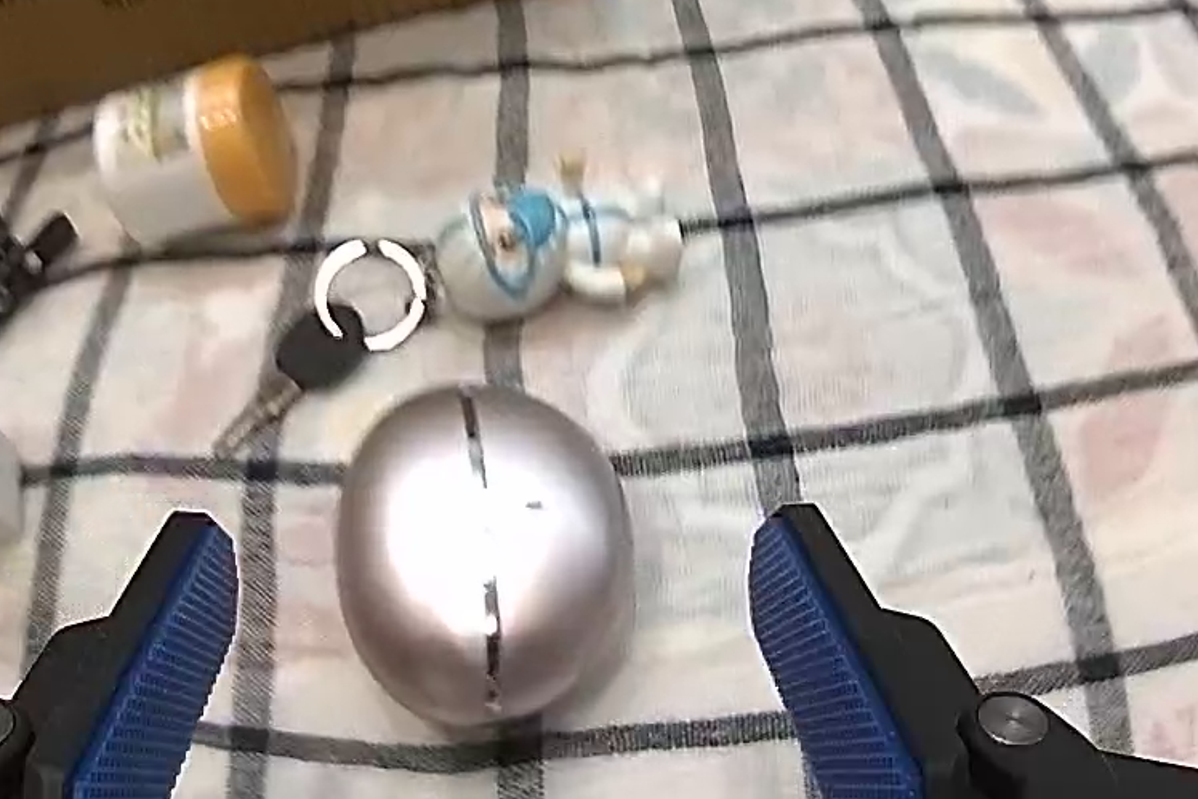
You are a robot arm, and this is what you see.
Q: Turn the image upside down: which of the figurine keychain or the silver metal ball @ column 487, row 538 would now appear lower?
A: The figurine keychain
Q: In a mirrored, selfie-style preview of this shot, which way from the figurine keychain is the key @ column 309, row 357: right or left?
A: Right
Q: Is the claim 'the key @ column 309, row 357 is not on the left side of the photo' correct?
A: No
